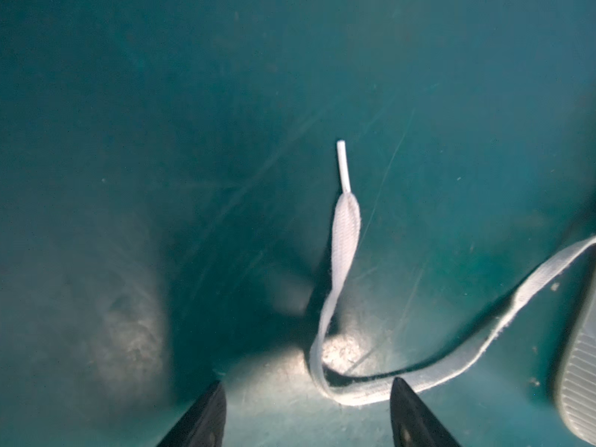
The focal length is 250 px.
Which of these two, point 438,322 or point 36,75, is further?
point 438,322

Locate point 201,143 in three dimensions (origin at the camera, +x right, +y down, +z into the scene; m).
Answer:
(-0.031, -0.023, 0.084)

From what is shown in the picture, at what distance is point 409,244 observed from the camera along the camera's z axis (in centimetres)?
10.9

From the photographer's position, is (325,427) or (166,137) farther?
(325,427)

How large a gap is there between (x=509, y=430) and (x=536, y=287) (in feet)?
0.303

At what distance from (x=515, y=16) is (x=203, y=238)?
0.501 feet

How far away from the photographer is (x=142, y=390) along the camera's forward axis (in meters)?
0.088

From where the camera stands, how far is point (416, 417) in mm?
66

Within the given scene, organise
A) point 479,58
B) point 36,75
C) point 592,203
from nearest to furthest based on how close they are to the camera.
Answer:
1. point 36,75
2. point 479,58
3. point 592,203

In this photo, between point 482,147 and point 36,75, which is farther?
point 482,147

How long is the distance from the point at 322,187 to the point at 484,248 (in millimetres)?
91

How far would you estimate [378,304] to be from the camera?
109 mm

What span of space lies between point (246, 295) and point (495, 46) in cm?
14.1

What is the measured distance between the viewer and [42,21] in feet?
0.234

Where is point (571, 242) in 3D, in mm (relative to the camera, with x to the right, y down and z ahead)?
(159, 10, 138)

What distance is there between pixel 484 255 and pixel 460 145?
0.053 meters

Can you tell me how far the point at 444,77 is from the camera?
104 millimetres

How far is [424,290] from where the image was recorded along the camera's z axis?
11.5cm

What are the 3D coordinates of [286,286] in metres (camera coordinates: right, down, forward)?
(-0.004, 0.024, 0.097)

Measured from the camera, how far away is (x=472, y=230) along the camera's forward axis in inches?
4.63

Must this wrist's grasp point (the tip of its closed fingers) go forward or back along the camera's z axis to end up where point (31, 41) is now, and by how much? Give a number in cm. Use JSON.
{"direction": "back", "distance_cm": 1.8}

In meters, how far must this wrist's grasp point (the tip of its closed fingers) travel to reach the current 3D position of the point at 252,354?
0.023

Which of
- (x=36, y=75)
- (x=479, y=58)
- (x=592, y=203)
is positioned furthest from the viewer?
(x=592, y=203)

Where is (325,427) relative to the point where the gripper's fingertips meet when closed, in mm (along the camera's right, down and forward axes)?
(11, 31, 20)

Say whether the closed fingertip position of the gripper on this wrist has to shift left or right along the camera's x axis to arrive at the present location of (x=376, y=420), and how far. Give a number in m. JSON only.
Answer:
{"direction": "right", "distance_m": 0.037}

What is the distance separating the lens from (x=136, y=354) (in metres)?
0.086

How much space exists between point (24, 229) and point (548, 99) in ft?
0.691
